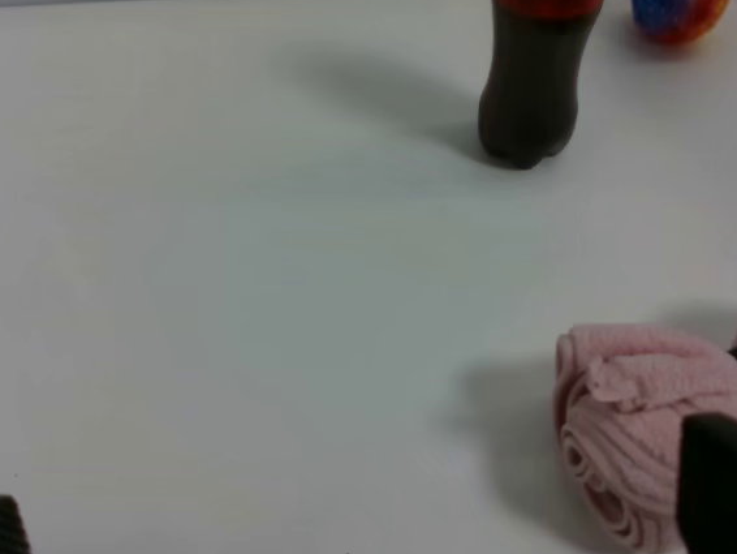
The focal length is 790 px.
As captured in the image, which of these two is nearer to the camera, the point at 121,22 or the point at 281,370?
the point at 281,370

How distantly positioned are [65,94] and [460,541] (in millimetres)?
394

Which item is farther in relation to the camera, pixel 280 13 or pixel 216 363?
pixel 280 13

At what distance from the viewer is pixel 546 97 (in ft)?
1.391

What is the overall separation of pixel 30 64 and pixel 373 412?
37.7 cm

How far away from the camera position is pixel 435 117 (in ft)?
1.642

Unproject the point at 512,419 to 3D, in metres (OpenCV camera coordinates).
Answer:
(0.063, 0.062, 0.351)

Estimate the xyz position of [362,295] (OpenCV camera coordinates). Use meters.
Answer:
(-0.003, 0.009, 0.402)

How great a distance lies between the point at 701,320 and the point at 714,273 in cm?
3.4

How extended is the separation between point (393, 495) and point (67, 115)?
34.0 cm

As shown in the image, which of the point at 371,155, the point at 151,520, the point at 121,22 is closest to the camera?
the point at 151,520

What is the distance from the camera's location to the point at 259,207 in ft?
1.473

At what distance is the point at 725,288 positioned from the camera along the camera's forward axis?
397mm

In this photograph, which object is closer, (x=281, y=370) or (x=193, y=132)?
(x=281, y=370)

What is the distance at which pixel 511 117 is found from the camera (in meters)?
0.435

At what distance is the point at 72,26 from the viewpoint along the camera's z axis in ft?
1.936

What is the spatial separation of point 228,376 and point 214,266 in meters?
0.073

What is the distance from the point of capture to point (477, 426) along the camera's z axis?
1.143 feet

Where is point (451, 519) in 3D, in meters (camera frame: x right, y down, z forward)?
(0.033, 0.097, 0.321)

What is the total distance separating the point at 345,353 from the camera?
37.7 cm

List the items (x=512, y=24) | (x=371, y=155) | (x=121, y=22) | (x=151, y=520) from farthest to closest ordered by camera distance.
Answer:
1. (x=121, y=22)
2. (x=371, y=155)
3. (x=512, y=24)
4. (x=151, y=520)

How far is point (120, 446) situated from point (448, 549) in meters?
0.147

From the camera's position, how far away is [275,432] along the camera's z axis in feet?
1.149
